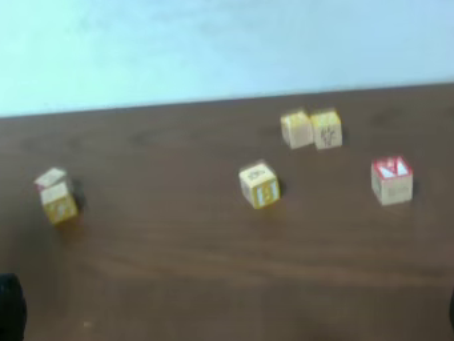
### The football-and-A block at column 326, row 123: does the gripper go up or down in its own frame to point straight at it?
down

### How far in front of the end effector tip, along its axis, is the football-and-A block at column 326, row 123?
15.2 in

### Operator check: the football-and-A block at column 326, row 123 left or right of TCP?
right

